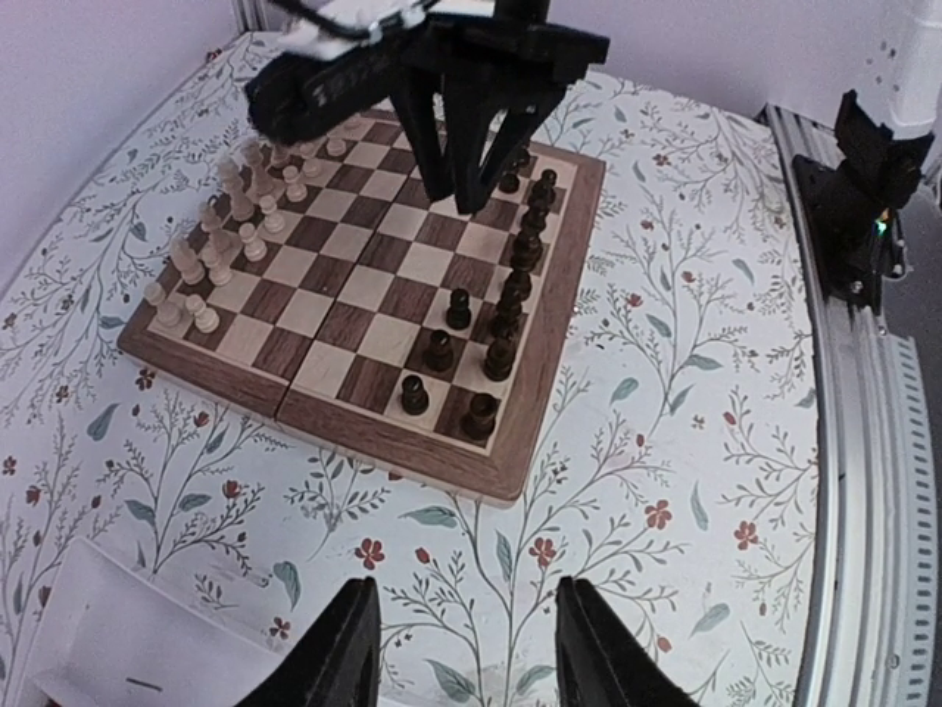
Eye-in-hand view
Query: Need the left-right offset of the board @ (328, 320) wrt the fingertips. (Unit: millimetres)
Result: Approximately 86 mm left.
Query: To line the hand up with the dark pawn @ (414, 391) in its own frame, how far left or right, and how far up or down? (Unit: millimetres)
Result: It's 28 mm left and 44 mm down in the gripper's frame.
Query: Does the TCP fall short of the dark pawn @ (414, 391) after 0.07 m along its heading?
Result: yep
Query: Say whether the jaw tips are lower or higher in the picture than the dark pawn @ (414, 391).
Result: The jaw tips are lower in the picture.
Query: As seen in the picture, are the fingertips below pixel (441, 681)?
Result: Nope.
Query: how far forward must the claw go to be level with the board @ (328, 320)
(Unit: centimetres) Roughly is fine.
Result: About 22 cm along the axis.
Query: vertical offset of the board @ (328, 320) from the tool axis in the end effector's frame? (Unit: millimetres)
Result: The up/down move of the end effector in its own frame that lines it up with the board @ (328, 320) is 28 mm down.
